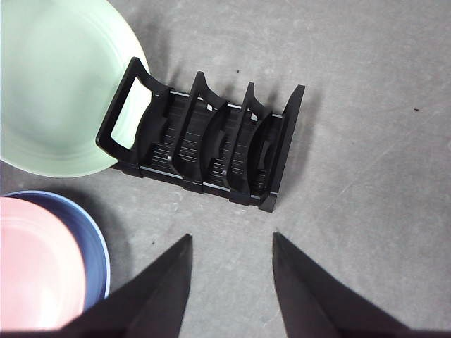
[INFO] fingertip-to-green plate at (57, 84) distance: 30.6 cm.
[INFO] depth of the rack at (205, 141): 35.9 cm.
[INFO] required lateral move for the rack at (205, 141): Left.
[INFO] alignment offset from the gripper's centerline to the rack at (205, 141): Left by 2.9 cm and down by 2.9 cm.
